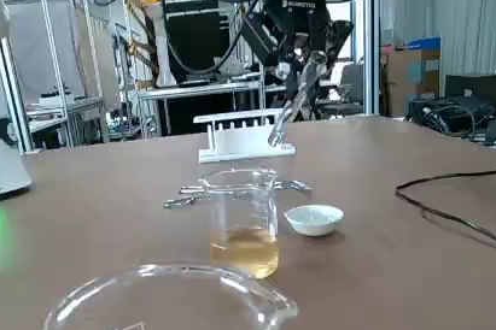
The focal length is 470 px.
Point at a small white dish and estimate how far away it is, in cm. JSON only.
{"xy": [310, 219], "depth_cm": 55.5}
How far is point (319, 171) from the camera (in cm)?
86.4
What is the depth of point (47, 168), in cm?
121.0
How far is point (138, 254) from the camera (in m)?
0.558
